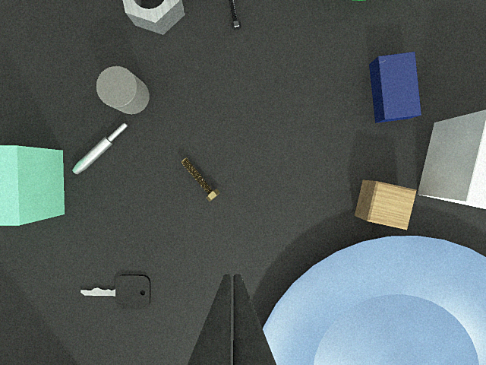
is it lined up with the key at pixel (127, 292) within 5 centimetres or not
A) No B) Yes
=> A
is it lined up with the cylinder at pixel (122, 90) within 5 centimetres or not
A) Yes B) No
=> B
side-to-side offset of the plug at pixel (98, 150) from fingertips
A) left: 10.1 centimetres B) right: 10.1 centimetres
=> A
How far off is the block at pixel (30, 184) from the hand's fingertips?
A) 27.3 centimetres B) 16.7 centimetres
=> B
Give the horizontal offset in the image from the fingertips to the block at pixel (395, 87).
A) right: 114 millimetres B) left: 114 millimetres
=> A
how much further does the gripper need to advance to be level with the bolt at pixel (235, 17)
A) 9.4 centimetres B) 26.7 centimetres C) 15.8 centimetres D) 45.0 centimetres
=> C
